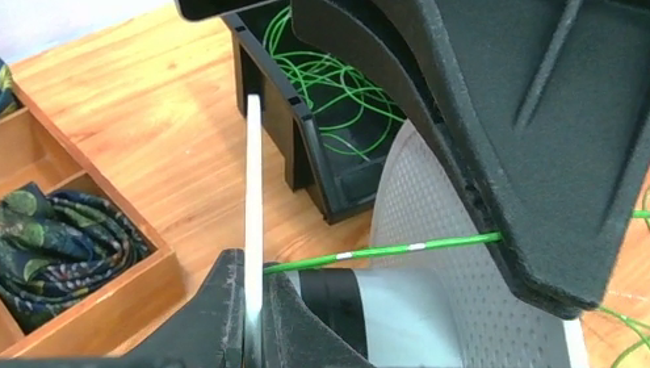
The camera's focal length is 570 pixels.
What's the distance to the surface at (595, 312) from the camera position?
about 34.8 cm
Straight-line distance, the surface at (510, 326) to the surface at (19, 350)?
about 22.7 cm
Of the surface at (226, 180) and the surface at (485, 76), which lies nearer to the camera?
the surface at (485, 76)
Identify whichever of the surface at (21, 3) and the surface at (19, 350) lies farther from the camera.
the surface at (21, 3)
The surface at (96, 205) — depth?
about 32.7 cm
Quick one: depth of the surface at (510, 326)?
about 14.0 cm
